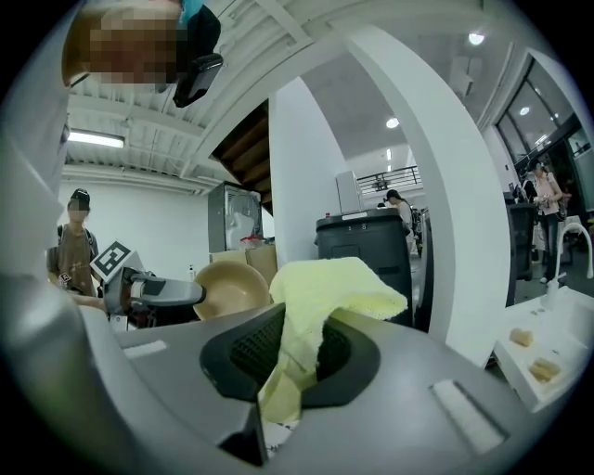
**Is the bowl at (227, 288) out past 0.1 meters from the camera? Write 1 for yes and 0 for no.**
1

**Compute the norm of the vector from point (340, 193) to point (195, 326). Give it in m. A rough figure will do. Tell me briefly.**
The straight-line distance between point (340, 193) and point (195, 326) is 2.1 meters.

**I'd like to know the distance between point (367, 122) and the bowl at (227, 288). Give it in m. A rough figure will do. Tell me briefly.**
A straight line from point (367, 122) to the bowl at (227, 288) would be 5.0 meters long.

**Are the camera and point (351, 136) separated by more than 8 meters? Write 1 for yes and 0 for no.**
0

**What depth does the camera see point (400, 247) at in m? A rough figure will do. Tell me briefly.**
Measured from the camera, point (400, 247) is 0.6 meters away.

**What is the distance between the camera and point (166, 224) in m? A rough figure will do. Tell me briefly.**
The depth of point (166, 224) is 2.2 meters.

**What is the Euclidean distance between point (400, 247) and point (166, 224) in m? A rough figure will do. Tell me briefly.**
The distance from point (400, 247) to point (166, 224) is 3.5 meters.

